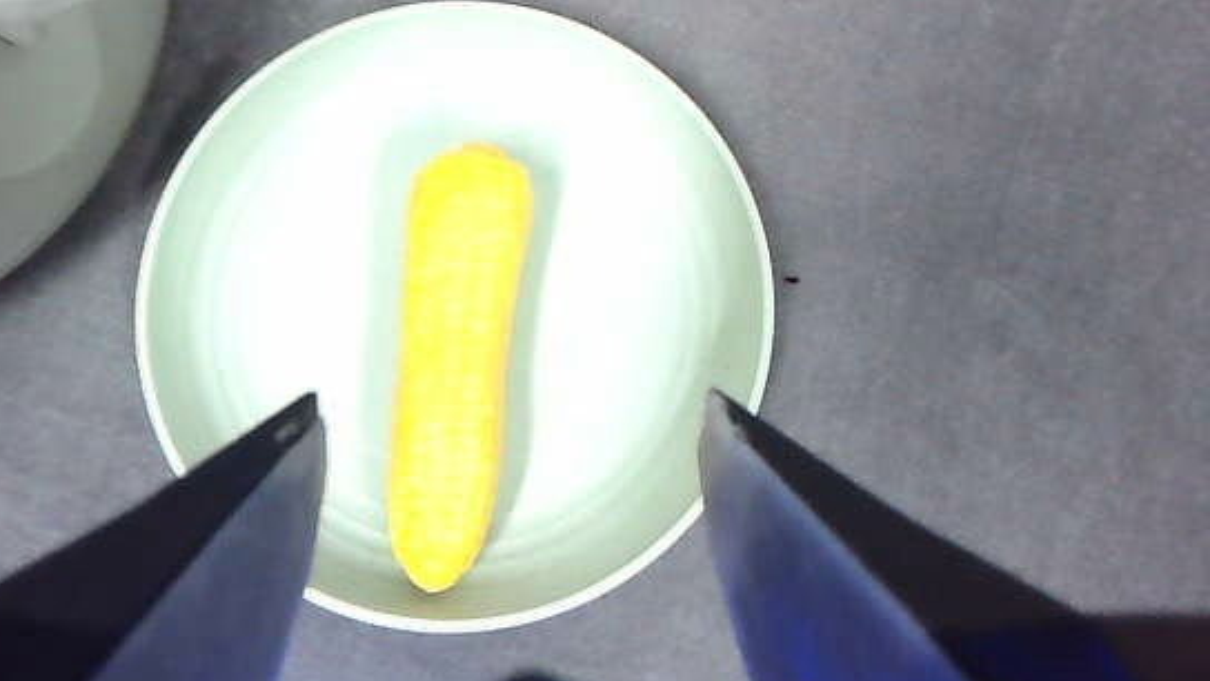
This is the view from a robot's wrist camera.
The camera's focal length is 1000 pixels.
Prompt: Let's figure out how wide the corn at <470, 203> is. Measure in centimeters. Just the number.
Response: 3.1

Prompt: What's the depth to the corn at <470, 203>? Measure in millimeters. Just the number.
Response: 304

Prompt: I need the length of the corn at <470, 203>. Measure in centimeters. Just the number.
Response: 13.2

